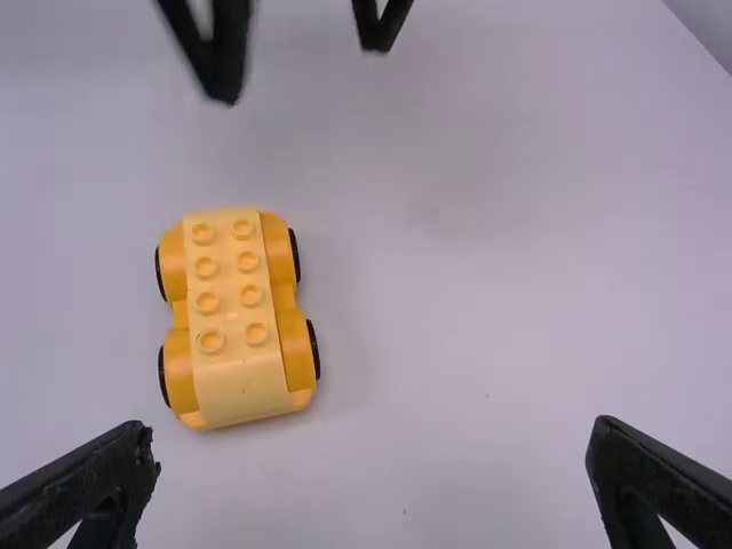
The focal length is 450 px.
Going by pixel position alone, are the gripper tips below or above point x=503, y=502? above
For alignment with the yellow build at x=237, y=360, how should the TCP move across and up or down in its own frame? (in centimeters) left 4.8 centimetres / down 2.3 centimetres
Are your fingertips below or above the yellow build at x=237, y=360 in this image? below
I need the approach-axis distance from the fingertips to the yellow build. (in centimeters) 6.1 centimetres
